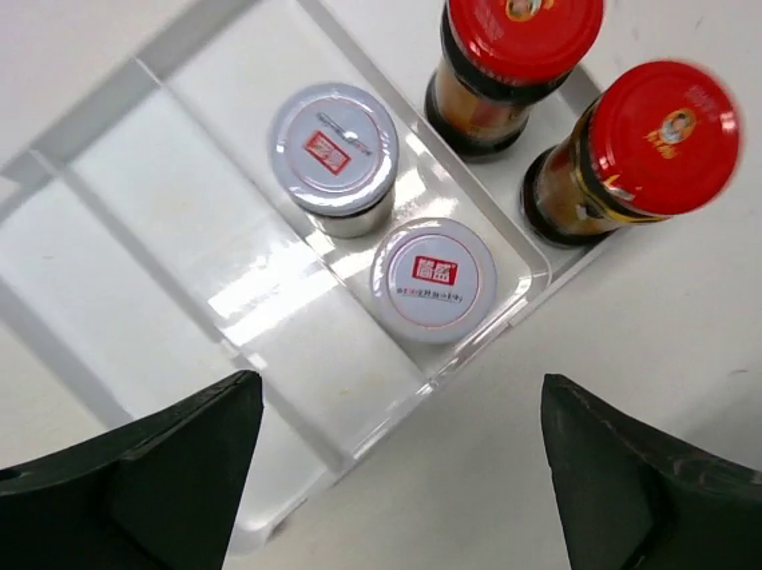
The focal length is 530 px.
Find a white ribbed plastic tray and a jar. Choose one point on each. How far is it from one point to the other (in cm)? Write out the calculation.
White ribbed plastic tray: pixel (165, 270), depth: about 33.6 cm
Jar: pixel (651, 152), depth: about 21.8 cm
Gap across the image: about 26.3 cm
Depth gap = 33.6 - 21.8 = 11.8 cm
Straight-line distance = sqrt(gap across the image^2 + depth gap^2) = sqrt(26.3^2 + 11.8^2) = 28.8 cm
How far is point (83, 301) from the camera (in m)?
0.333
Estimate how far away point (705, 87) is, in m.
0.219
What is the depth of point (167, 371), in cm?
33.9
